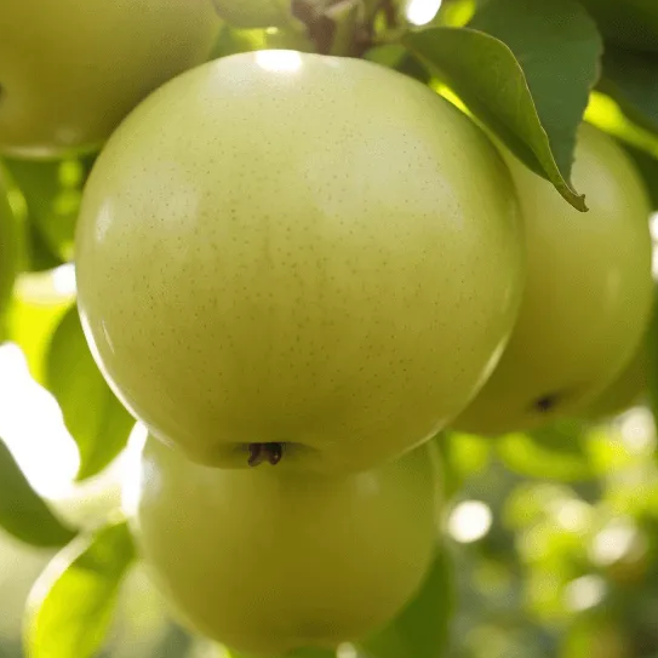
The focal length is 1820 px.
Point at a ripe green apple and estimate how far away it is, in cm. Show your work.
Location: (297, 262)
Endpoints: (74, 255), (521, 262)
Size in pixels = sqrt((521 - 74)**2 + (262 - 255)**2) = 447 px
True size ~ 7.7 cm
Depth = focal length * true size / size in pixels = 1820 * 7.7 / 447 = 31.4 cm
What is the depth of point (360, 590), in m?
0.39
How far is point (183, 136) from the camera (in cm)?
31.7
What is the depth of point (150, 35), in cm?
34.8
